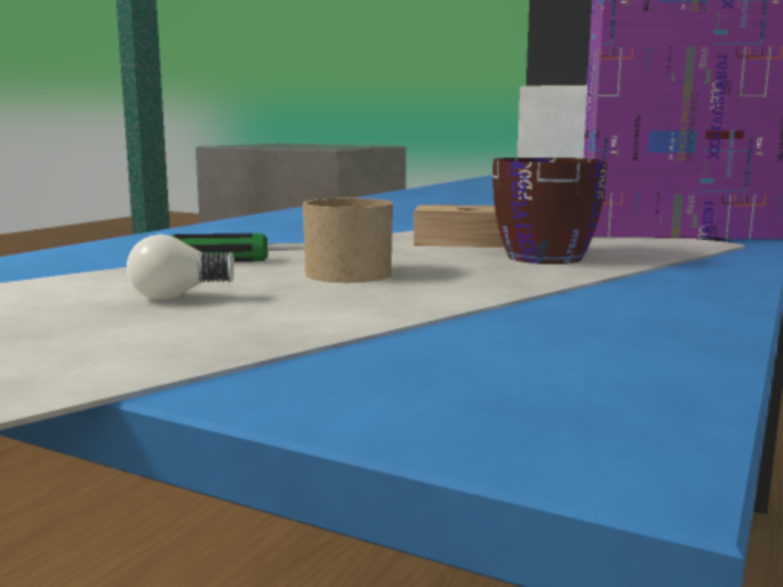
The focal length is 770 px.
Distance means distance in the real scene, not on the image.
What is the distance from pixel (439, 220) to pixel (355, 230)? approx. 154 millimeters
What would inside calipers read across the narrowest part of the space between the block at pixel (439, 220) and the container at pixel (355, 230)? approx. 97 millimeters
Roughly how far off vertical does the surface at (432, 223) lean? approx. 0°
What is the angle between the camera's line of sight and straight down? approx. 77°
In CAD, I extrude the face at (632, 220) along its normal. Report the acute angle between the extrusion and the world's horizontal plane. approx. 0°
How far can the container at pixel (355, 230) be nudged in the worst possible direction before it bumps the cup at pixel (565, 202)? approx. 85 millimeters
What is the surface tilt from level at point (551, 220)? approx. 79°
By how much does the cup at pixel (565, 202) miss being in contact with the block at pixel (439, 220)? approx. 15 millimeters
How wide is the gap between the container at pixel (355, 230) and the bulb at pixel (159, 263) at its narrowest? approx. 60 millimeters
